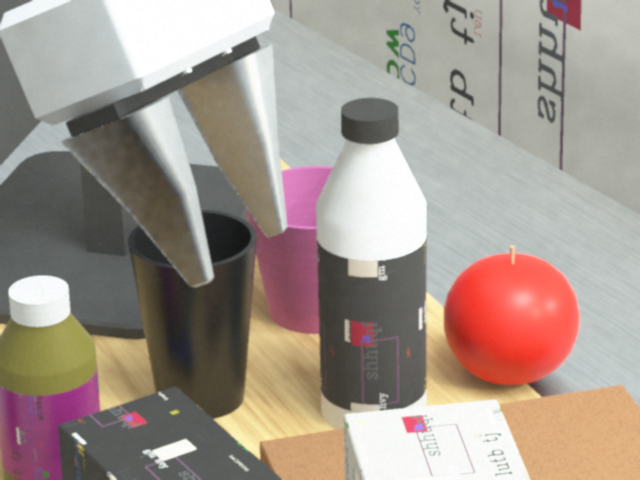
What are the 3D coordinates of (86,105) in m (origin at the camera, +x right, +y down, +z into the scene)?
(-0.081, -0.047, 0.842)

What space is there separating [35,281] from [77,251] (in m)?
0.257

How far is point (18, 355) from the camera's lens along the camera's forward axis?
1.218 metres

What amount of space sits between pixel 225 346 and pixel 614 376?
0.225 meters

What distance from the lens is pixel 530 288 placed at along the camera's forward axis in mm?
1317

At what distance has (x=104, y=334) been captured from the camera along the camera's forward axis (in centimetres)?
140.9

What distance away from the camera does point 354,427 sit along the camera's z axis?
99.1cm

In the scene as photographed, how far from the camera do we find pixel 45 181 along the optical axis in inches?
62.08

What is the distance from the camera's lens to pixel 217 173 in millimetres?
1582

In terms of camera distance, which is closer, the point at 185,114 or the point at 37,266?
the point at 37,266

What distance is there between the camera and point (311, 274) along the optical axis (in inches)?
54.43

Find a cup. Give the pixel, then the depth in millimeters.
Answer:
(200, 317), 1288 millimeters

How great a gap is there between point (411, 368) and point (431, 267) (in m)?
0.197

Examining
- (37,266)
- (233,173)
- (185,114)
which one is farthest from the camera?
(185,114)

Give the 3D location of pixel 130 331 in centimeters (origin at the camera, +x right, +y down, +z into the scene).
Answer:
(-11.0, 5.3, 140.4)

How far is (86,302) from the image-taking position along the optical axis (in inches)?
56.23

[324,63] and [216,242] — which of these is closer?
[216,242]

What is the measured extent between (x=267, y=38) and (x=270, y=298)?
44.7 cm
